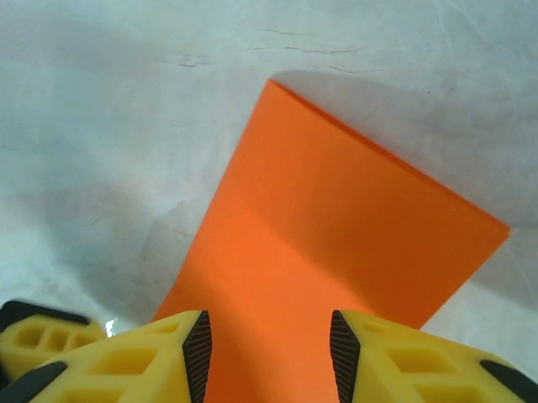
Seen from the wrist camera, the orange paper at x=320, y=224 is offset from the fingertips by 1.9 cm right.
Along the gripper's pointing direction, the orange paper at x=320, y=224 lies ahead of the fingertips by 4.2 cm.
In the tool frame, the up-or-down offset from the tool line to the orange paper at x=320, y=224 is 0.9 cm up.
